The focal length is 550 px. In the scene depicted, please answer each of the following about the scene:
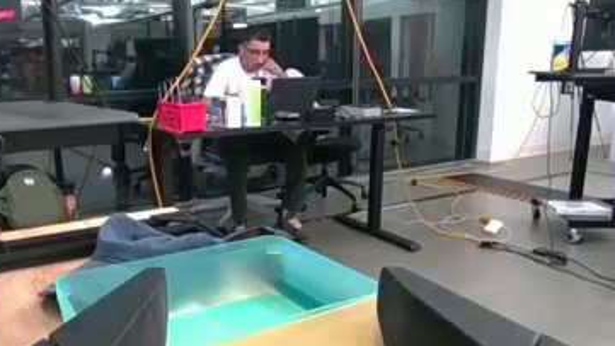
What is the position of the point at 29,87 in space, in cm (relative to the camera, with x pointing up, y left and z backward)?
(52.7, 170.1, -319.7)

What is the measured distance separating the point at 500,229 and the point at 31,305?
356.7 cm

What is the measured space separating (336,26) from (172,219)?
4.112m

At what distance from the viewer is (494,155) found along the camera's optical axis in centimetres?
553.4

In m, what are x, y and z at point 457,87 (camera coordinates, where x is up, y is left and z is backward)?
(0.816, -1.413, -5.619)

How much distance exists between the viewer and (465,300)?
3.61 inches

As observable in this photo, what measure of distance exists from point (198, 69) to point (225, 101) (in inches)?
29.78

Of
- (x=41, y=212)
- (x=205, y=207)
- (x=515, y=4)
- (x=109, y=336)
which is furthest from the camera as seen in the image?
(x=515, y=4)

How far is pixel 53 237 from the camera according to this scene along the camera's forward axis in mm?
749

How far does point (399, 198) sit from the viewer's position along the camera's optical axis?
449.4cm

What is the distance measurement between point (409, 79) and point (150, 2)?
2.475 meters

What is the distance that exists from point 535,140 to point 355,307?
5.433 m

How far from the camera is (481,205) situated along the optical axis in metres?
4.365

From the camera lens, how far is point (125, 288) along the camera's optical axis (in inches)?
3.51

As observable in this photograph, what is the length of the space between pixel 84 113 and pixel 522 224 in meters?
3.296

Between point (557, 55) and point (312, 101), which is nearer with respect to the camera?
point (312, 101)

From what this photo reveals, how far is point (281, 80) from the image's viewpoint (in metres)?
2.963

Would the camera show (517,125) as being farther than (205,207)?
Yes

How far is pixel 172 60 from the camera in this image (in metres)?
4.093

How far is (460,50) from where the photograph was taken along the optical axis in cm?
561.0

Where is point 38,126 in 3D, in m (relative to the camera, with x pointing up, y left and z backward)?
(0.098, 0.567, -1.099)

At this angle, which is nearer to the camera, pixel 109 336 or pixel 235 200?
pixel 109 336

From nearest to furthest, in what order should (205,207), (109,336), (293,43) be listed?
(109,336) < (205,207) < (293,43)
